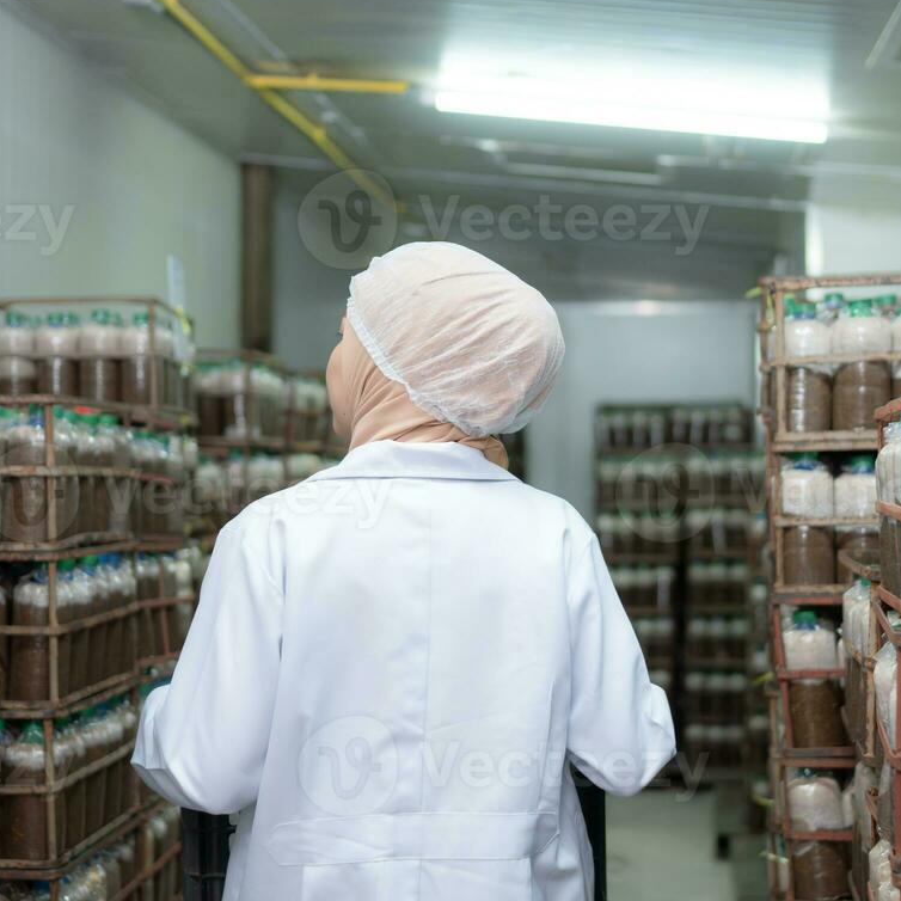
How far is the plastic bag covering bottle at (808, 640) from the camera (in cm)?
546.9
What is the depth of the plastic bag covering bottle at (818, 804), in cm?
531.2
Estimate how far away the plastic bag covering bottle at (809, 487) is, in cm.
552.0
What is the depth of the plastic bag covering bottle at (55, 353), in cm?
621.1
